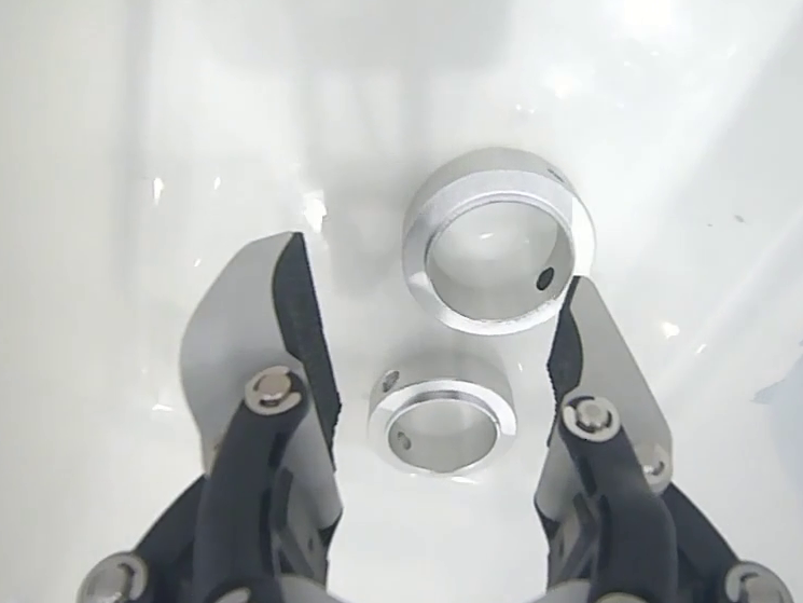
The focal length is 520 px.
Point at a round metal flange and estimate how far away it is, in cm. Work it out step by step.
Position in the image: (497, 230)
Edge pixels: (434, 316), (554, 169)
Apparent size = √((554 - 434)² + (316 - 169)²) = 190 px
Real size ≈ 4.9 cm
Distance = focal length × real size / apparent size = 520 × 4.9 / 190 = 13.4 cm
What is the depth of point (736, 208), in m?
0.140
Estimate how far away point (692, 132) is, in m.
0.128
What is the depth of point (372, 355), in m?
0.167
